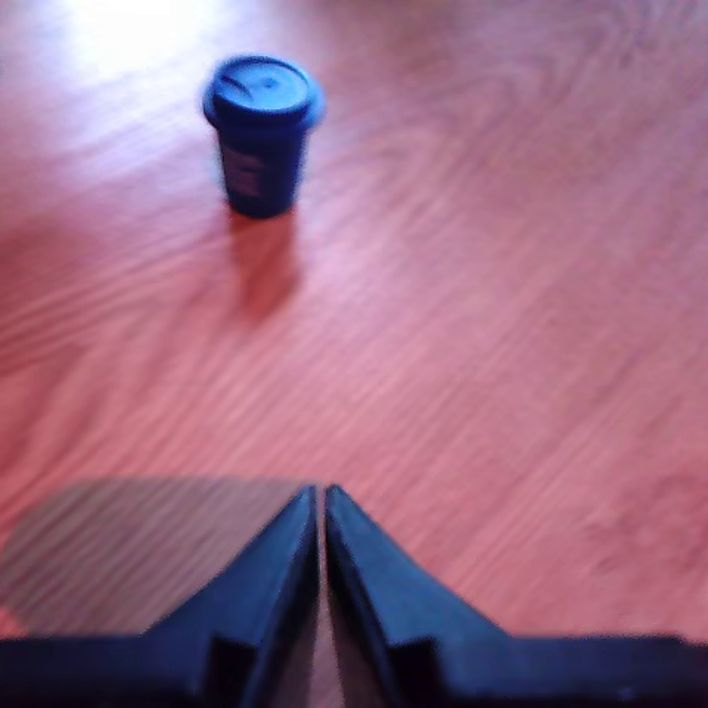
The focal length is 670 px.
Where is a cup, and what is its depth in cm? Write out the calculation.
Pixel: (263, 103)
Endpoints: (230, 203), (278, 59)
Size in pixels = √((278 - 230)² + (203 - 59)²) = 152 px
Actual size ≈ 4.6 cm
Distance from the camera = focal length · actual size / size in pixels = 670 · 4.6 / 152 = 20.3 cm
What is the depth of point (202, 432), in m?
0.17
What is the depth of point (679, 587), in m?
0.16
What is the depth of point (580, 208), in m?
0.23
